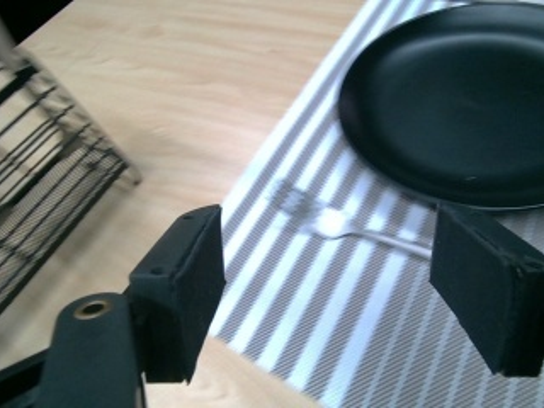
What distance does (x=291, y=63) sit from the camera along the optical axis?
1.244 feet

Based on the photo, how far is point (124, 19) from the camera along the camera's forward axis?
535 millimetres

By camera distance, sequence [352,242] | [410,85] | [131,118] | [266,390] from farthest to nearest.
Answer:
[131,118]
[410,85]
[352,242]
[266,390]

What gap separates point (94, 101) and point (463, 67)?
392 mm

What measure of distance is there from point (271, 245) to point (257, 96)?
0.548 feet

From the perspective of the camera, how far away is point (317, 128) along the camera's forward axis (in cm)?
32.1

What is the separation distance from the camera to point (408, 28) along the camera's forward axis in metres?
0.32

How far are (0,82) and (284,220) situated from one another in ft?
1.59

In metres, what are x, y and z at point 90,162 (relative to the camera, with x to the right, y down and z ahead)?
(-0.175, -0.041, 0.372)

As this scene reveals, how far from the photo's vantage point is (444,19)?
314 millimetres

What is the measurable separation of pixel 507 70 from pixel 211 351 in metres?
0.31

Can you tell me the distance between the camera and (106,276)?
30.0cm

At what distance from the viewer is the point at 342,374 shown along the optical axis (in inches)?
8.35

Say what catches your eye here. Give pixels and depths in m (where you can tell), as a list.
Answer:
- black plate (500, 102): 0.270 m
- black wire basket (16, 186)
- silver fork (347, 228): 0.260 m
- grey striped placemat (347, 313): 0.230 m

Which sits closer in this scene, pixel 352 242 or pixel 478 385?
pixel 478 385

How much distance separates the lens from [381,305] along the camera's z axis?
226 mm

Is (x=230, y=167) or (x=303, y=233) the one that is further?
(x=230, y=167)

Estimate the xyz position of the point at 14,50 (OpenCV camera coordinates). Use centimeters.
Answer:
(-15.1, -9.1, 22.7)
